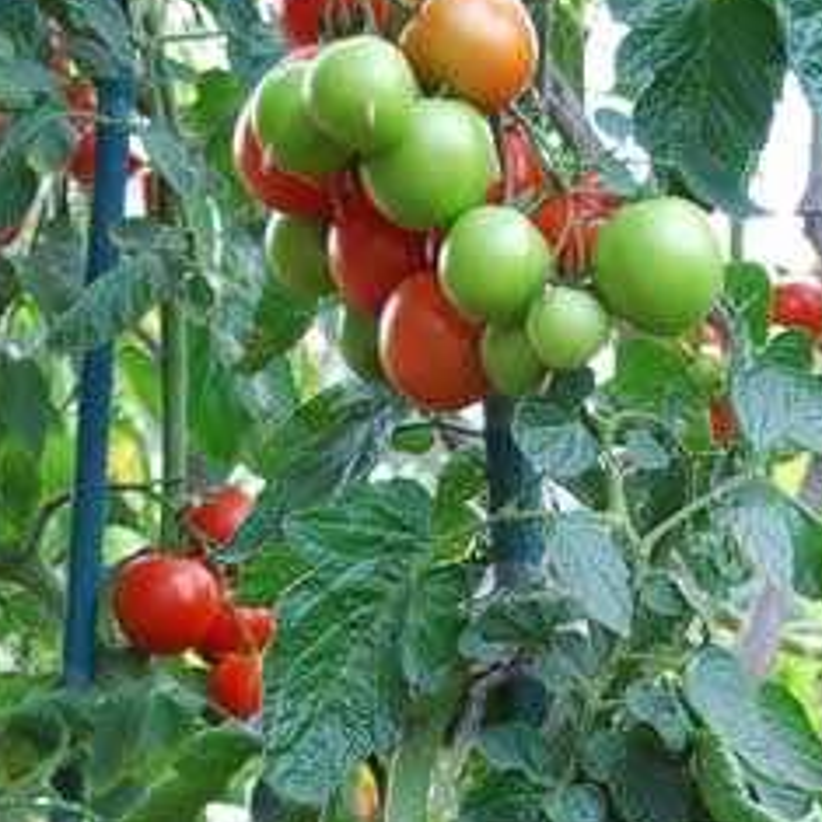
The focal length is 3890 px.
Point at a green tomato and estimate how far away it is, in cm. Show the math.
Position in the image: (659, 264)
Edges: (648, 201), (673, 330)
Size in pixels = sqrt((673 - 648)^2 + (330 - 201)^2) = 131 px
Physical size ≈ 5.3 cm
Distance from the camera = focal length * physical size / size in pixels = 3890 * 5.3 / 131 = 157.4 cm
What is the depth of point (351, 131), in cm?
154.7
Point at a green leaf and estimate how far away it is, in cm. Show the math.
Position in the image: (351, 634)
Edges: (302, 799), (397, 480)
Size in pixels = sqrt((397 - 302)^2 + (799 - 480)^2) = 333 px
Physical size ≈ 14.0 cm
Distance from the camera = focal length * physical size / size in pixels = 3890 * 14.0 / 333 = 163.5 cm
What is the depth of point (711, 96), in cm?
163.4
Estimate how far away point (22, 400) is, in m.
2.504
